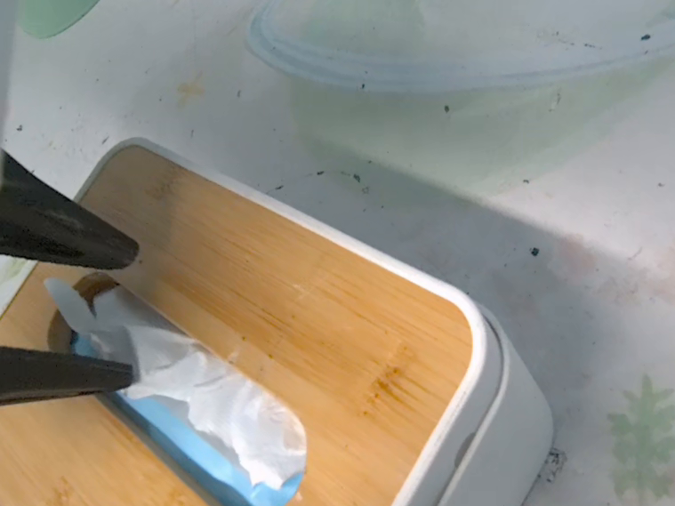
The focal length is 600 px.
Euclidean distance the tissue @ (84, 310) to the surface at (527, 36) ... 20 cm.
depth to the tissue @ (84, 310) ... 19 cm.
measured depth of the surface at (279, 377) ... 16 cm.
